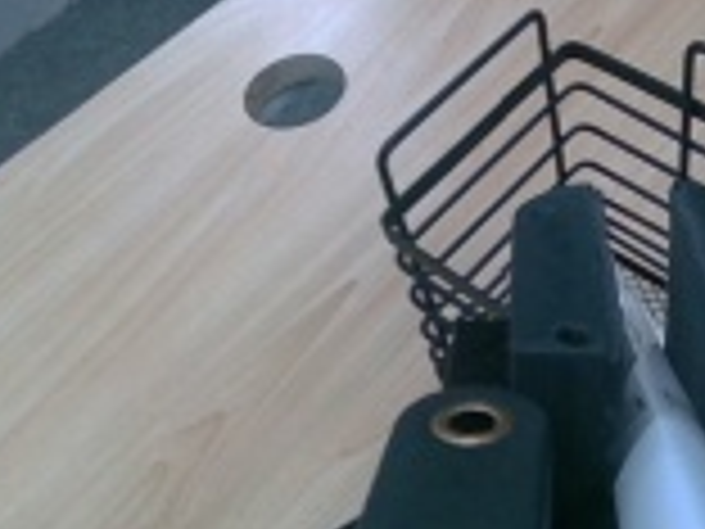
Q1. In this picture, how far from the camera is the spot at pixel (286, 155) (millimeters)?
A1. It's roughly 456 millimeters from the lens.

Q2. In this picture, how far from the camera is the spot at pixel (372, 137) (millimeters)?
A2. It's roughly 450 millimeters from the lens.

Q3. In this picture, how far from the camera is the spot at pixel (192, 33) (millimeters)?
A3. It's roughly 522 millimeters from the lens.

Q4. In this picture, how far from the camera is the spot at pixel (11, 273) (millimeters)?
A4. It's roughly 453 millimeters from the lens.

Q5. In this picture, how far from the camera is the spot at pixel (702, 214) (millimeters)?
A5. It's roughly 95 millimeters from the lens.

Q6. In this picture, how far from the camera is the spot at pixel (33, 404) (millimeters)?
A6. It's roughly 409 millimeters from the lens.

